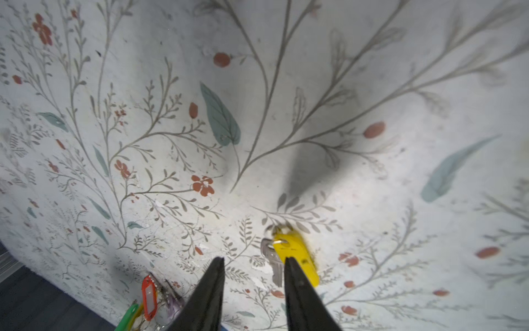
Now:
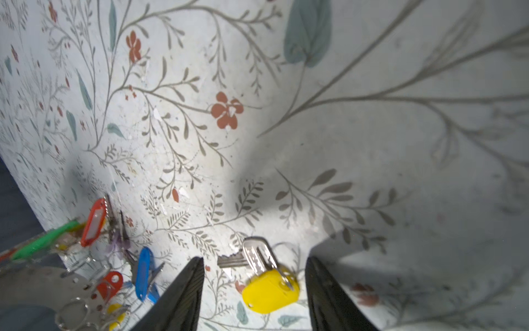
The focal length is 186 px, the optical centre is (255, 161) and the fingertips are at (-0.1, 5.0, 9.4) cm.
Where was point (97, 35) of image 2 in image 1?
[93, 170]
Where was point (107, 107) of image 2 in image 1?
[121, 213]
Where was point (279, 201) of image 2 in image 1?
[265, 225]
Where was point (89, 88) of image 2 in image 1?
[102, 205]
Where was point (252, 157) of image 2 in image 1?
[234, 205]
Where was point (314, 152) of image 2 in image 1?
[267, 188]
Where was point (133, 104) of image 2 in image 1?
[139, 203]
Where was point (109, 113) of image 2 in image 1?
[124, 215]
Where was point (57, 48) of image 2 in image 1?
[66, 188]
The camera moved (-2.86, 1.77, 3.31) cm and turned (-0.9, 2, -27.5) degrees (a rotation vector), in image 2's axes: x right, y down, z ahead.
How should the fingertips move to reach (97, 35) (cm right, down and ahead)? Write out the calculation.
Same point in image 1: (93, 170)
Lens distortion: small, but non-square pixels can throw off triangulation
Estimated depth ≈ 12.9 cm
Right of the camera ≈ -11.0 cm
Down from the camera ≈ -8.2 cm
From the fingertips = (right, down, depth) - fingertips = (-11.0, -8.2, 12.9) - (-0.1, 5.0, 9.4) = (-10.9, -13.2, 3.5) cm
Between the fingers? no
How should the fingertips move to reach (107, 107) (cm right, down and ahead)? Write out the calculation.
Same point in image 1: (121, 213)
Lens distortion: small, but non-square pixels can throw off triangulation
Estimated depth ≈ 15.1 cm
Right of the camera ≈ -12.0 cm
Down from the camera ≈ -4.1 cm
From the fingertips = (right, down, depth) - fingertips = (-12.0, -4.1, 15.1) - (-0.1, 5.0, 9.4) = (-11.9, -9.1, 5.7) cm
Between the fingers? no
